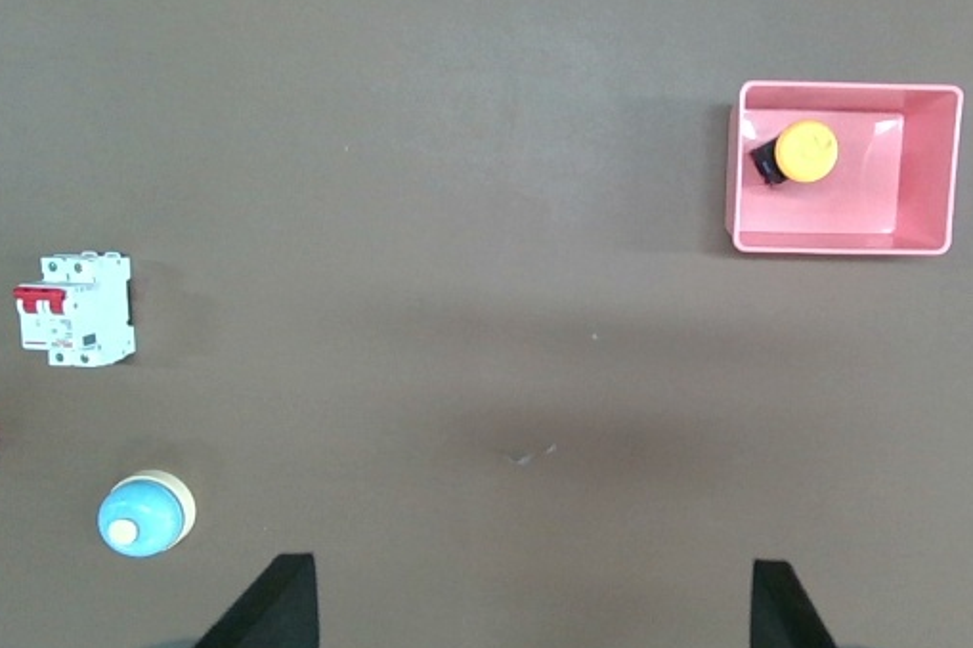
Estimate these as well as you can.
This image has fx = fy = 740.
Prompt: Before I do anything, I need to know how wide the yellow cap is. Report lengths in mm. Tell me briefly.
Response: The span of the yellow cap from edge to edge is 39 millimeters.

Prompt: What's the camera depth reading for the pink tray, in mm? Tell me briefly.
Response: Along the camera's viewing axis, the pink tray is 549 millimeters out.

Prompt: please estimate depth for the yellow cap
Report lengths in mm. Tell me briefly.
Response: The yellow cap appears at a camera distance of 464 millimeters.

